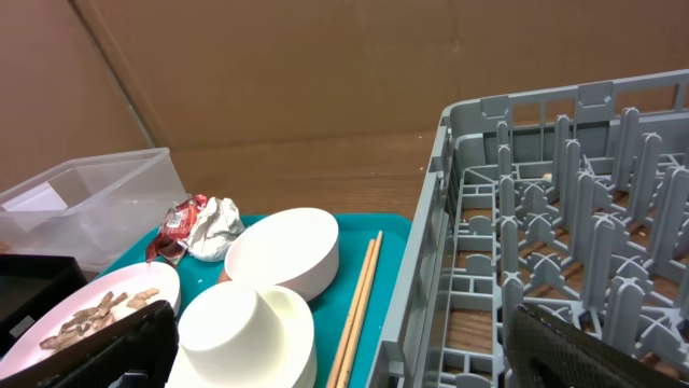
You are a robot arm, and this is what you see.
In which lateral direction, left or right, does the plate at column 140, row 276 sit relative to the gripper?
In the photo, the plate at column 140, row 276 is found to the left of the gripper.

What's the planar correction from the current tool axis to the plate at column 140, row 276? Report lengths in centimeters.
The in-plane displacement from the gripper axis to the plate at column 140, row 276 amounts to 25.4 cm left and 20.6 cm down.

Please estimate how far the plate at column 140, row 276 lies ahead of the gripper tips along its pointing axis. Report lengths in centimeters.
In the pointing direction, the distance still to close between the jaws and the plate at column 140, row 276 is 27.9 cm.

